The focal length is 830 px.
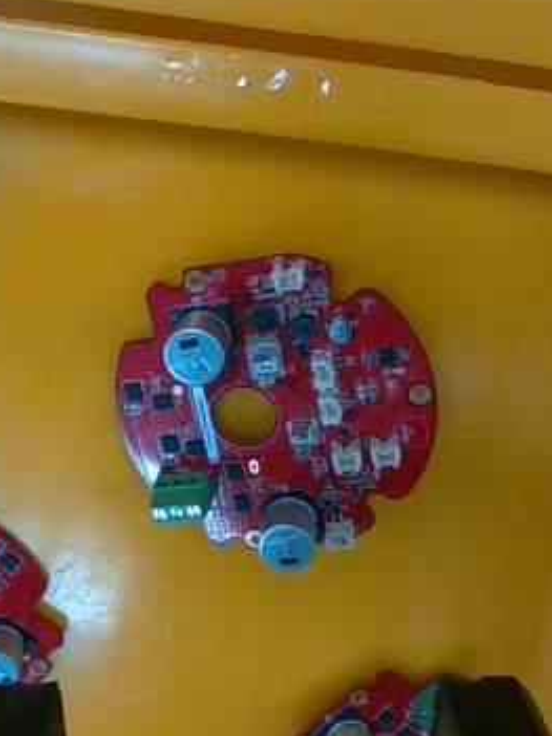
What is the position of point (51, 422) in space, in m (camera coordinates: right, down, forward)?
(-0.067, 0.016, 0.245)

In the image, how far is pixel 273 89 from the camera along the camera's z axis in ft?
0.49

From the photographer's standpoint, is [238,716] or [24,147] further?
[238,716]

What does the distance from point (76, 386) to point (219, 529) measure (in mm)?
62

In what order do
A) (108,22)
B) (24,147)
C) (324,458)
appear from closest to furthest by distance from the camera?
(108,22)
(24,147)
(324,458)

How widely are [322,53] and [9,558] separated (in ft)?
0.60

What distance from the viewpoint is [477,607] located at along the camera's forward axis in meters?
0.28

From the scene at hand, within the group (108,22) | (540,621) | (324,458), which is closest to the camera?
(108,22)

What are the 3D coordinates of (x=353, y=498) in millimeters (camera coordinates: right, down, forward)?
(23, 38, 246)

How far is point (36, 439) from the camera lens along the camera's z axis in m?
0.25

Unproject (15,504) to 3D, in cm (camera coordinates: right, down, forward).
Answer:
(-8.0, 4.2, 25.5)

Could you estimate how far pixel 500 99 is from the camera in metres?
0.15

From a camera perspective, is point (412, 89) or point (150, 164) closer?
point (412, 89)

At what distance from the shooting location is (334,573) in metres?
0.27

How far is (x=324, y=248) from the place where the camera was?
228 millimetres

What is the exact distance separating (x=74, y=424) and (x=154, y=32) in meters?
0.13

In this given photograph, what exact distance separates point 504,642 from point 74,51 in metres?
0.24

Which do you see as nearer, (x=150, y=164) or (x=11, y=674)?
(x=150, y=164)

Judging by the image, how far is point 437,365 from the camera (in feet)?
0.80

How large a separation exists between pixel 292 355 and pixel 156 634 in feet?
0.37

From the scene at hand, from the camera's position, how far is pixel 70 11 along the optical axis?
0.474 feet

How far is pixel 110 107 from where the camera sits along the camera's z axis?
0.496ft
